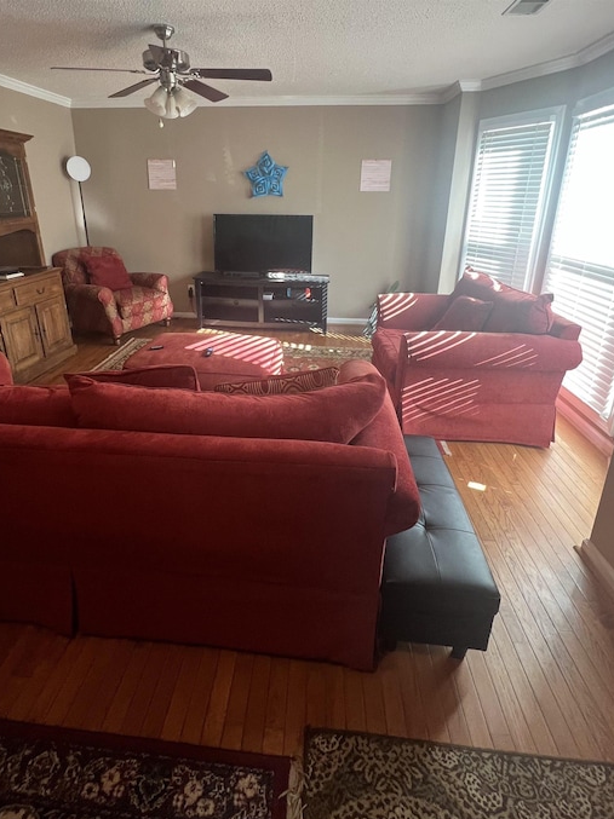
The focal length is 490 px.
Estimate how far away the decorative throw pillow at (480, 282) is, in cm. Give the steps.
Edge pixels: (460, 276), (501, 292)
True span ~ 32.3 cm
Span in the image = sqrt((501 - 460)**2 + (292 - 276)**2) = 44 px
Distance from the camera = focal length * true span / span in the image = 490 * 32.3 / 44 = 359.7 cm
